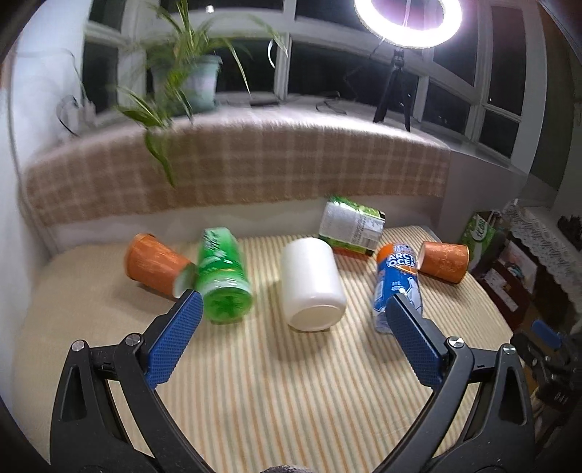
Operator: Suppose a pointer is wrongly resting on the green bottle at (223, 285) instead of the orange cup at (445, 261). To fix it, should it slide right or left in the picture?
Robot: right
Operator: If the gripper drifted off the green bottle at (223, 285) and ended up over the white cup at (314, 301), which way did it drift, left or right?
Robot: right
Operator: Would a hand coming straight in from the right edge of the frame pass the orange cup at (445, 261)'s horizontal position before reaching the white cup at (314, 301)'s?
Robot: yes
